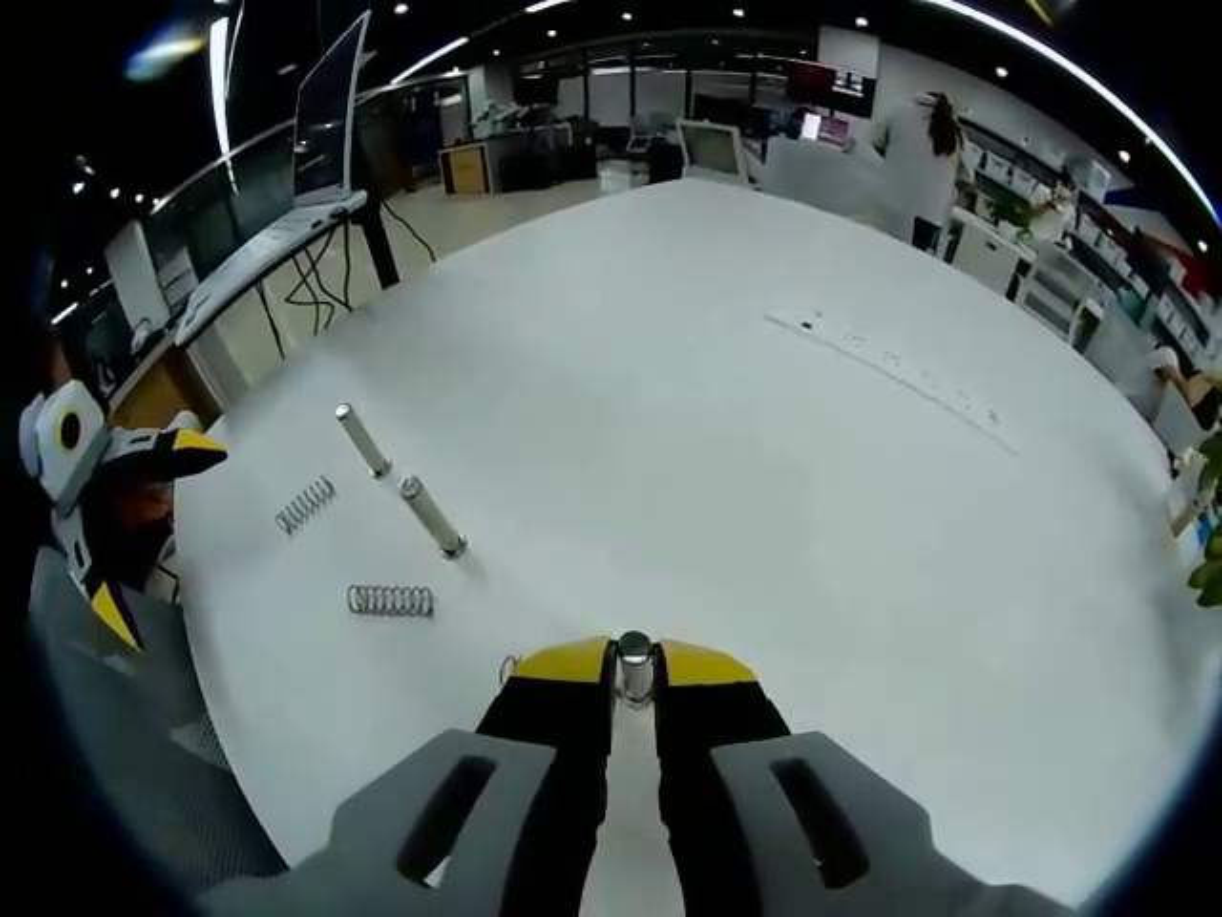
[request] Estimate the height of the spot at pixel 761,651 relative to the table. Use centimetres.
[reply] It's 0.0 centimetres up.
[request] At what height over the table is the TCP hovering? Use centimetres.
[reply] I'd estimate 5.3 centimetres.
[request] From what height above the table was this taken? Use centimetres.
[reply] It's 18.9 centimetres up.
